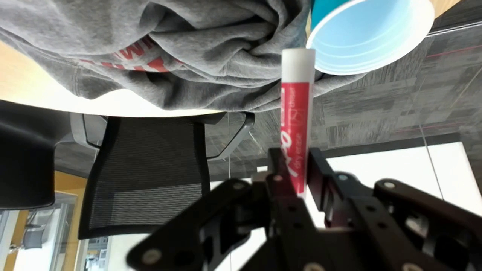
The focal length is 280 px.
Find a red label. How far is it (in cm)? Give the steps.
Location: (292, 112)
Edge pixels: (281, 137), (307, 137)
Size in pixels = 307 - 281 = 26 px
Physical size ≈ 1.4 cm
Depth = focal length * physical size / size in pixels = 280 * 1.4 / 26 = 15.1 cm
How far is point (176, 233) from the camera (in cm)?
9.1
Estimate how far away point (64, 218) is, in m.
4.026
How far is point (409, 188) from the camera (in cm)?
11.8
